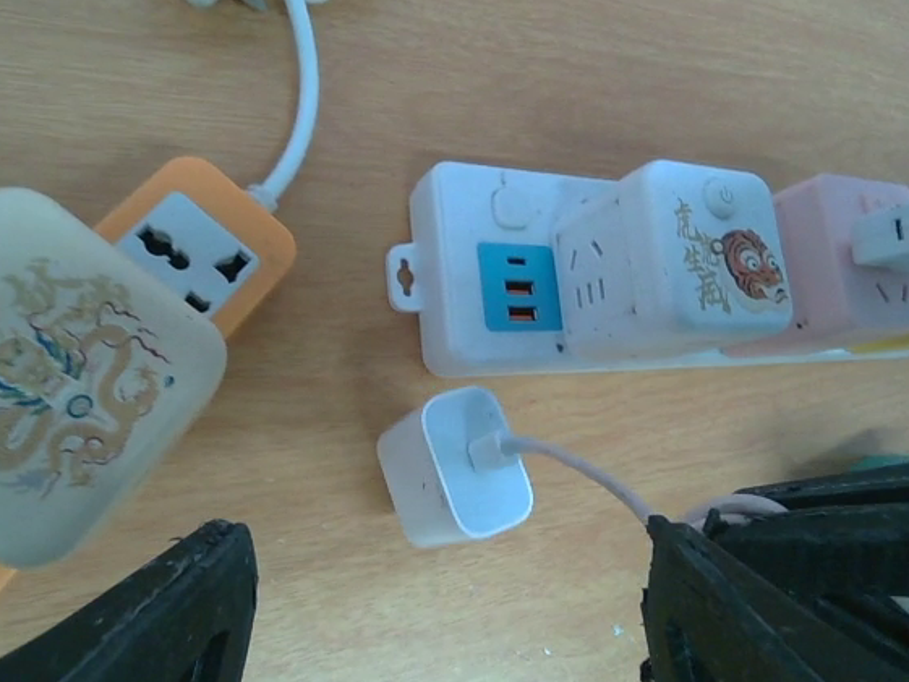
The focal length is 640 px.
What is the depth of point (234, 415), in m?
0.21
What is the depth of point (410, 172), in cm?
26.3
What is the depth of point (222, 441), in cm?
21.1
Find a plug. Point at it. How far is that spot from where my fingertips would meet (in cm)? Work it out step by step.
Where the fingertips would meet: at (447, 556), depth ≈ 9.5 cm
Plug: at (451, 498), depth ≈ 18.0 cm
Ahead = object depth − fingertip depth = 18.0 − 9.5 = 8.5 cm
Right of the fingertips ≈ 0.2 cm
Down from the fingertips ≈ 1.3 cm
Total distance = √(ahead² + right² + down²) = √(8.5² + 0.2² + 1.3²) = 8.6 cm
